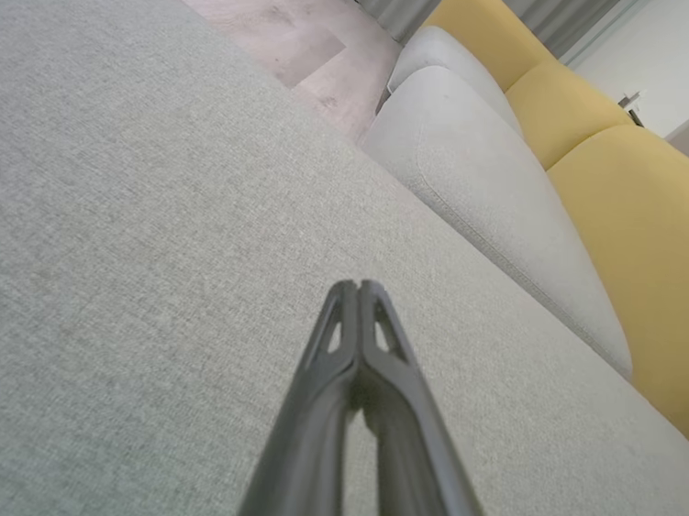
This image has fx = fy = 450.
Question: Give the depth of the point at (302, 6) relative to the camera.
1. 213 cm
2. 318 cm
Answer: 1

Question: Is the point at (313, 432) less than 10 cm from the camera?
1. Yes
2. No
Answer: 1

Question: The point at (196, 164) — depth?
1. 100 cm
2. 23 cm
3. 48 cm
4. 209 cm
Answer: 2

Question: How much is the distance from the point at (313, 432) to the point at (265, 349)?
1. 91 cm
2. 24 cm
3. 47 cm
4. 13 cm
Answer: 4

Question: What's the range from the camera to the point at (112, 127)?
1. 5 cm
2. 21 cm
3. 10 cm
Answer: 2

